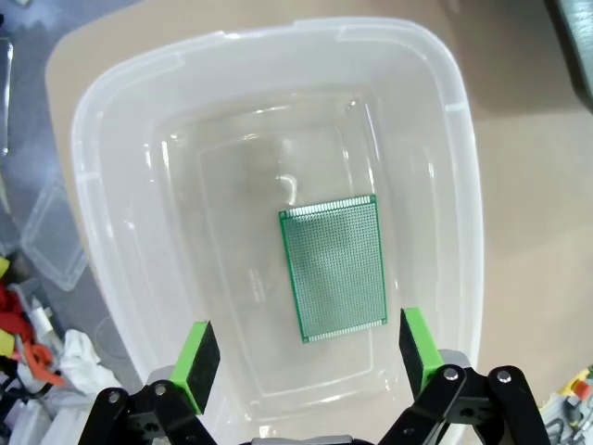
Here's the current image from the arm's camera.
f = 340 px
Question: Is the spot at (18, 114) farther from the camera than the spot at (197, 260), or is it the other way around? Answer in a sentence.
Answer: It would be the spot at (18, 114).

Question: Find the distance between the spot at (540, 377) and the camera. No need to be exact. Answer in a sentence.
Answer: I'd estimate 36cm.

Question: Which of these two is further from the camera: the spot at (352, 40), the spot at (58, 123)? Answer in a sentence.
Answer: The spot at (58, 123) is farther.

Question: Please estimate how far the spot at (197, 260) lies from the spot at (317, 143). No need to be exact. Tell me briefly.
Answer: Close to 14cm.

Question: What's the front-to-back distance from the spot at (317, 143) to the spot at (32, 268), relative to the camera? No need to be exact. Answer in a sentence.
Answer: It's 72cm deeper.

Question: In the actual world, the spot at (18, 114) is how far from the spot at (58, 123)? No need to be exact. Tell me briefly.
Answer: 109cm or so.

